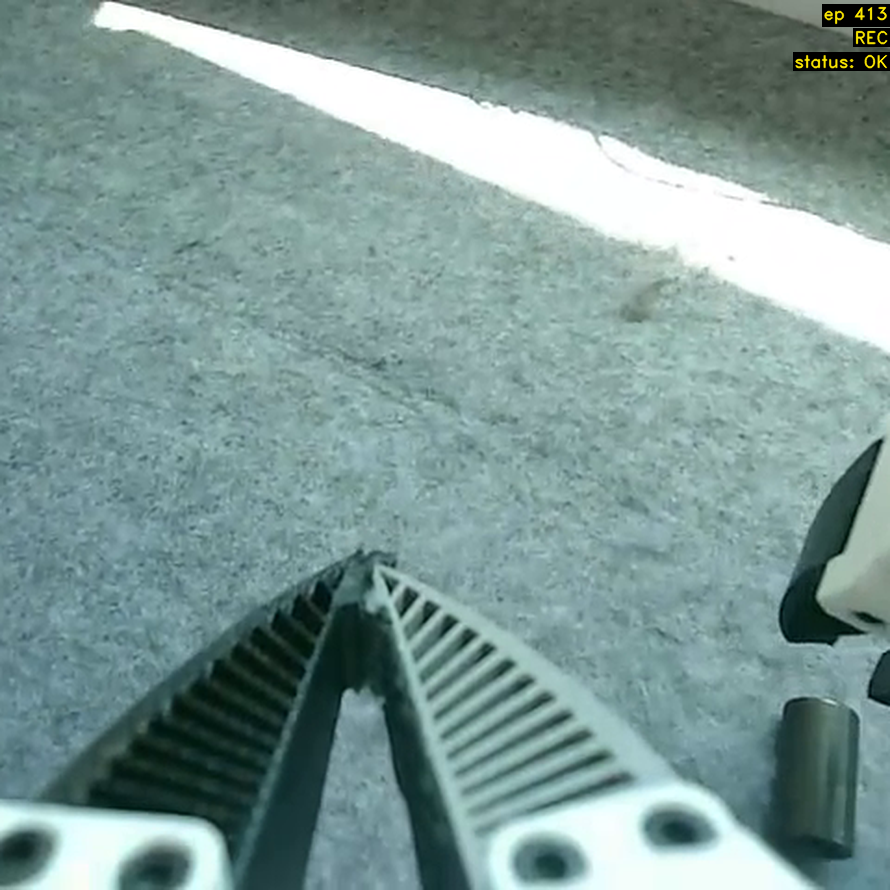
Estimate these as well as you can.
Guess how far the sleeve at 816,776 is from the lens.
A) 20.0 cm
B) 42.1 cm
A
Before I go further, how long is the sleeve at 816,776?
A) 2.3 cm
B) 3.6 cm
B
